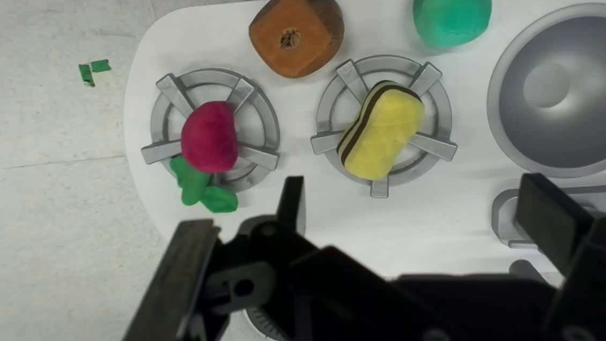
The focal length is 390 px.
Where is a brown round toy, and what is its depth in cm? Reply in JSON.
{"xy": [298, 29], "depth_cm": 32.9}
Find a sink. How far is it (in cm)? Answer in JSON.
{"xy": [584, 136], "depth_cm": 39.4}
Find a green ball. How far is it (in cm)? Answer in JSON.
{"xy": [453, 6], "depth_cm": 32.1}
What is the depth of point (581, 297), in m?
0.08
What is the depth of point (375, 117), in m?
0.34
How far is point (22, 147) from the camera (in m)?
0.99
